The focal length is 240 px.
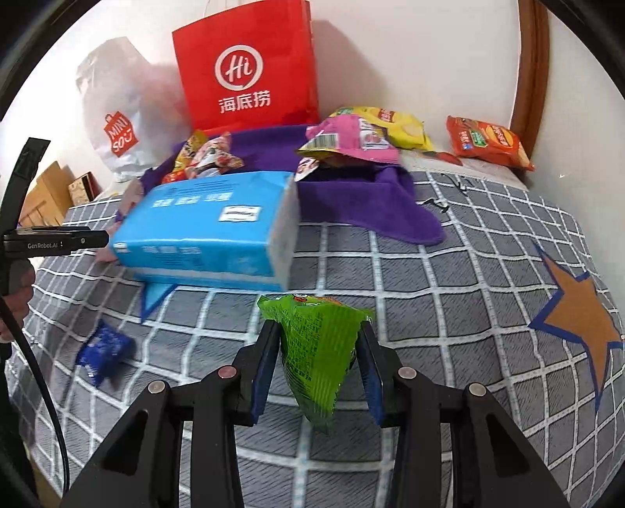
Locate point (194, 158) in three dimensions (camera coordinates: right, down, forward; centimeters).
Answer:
(-17.3, -15.1, 28.5)

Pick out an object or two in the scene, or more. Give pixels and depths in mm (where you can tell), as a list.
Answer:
- blue tissue pack (211,227): 142 mm
- green snack packet (316,348): 93 mm
- grey checked blanket (449,281): 165 mm
- red paper bag (246,67): 271 mm
- small blue packet (104,348)

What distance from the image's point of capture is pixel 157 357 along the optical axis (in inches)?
5.46

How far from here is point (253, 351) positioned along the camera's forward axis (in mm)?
90

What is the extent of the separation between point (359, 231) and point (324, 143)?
100mm

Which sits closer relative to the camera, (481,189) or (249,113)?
(481,189)

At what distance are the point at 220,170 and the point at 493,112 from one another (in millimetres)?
569

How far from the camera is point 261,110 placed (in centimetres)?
32.8

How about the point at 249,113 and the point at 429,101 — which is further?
the point at 429,101

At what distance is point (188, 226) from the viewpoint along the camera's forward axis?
14.5 cm

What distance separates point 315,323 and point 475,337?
11.7cm

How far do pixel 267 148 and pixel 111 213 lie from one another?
0.927ft

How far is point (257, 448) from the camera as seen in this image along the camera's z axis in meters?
0.098

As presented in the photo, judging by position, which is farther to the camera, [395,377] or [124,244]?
[124,244]

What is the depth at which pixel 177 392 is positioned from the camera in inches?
2.65

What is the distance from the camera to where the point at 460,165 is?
32.2cm

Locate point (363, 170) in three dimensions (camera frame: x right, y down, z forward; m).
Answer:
(0.051, -0.104, 0.248)

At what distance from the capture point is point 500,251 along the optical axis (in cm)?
18.3
